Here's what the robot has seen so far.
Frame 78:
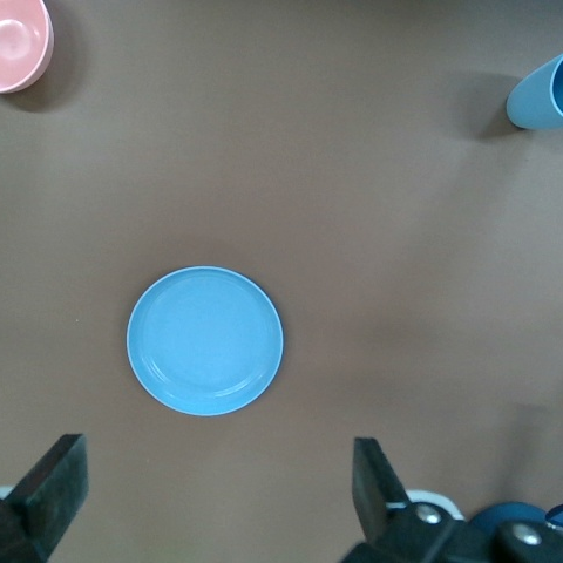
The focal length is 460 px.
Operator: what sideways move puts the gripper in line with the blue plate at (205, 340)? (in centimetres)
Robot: 4.9 centimeters left
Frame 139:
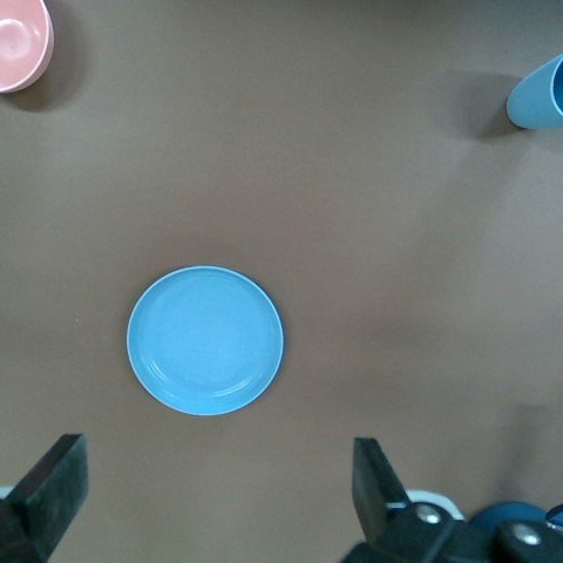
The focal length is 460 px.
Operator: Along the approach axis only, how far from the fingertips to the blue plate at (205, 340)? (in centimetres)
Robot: 43.1 centimeters
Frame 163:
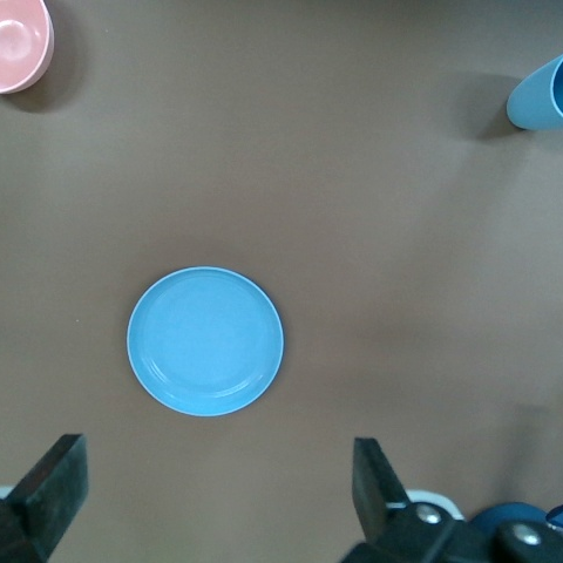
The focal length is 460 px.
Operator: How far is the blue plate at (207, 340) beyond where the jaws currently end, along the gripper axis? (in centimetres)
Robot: 43.1 centimeters
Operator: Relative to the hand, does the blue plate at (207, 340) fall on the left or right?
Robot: left
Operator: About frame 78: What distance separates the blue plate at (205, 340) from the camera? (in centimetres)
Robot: 59.9 centimeters
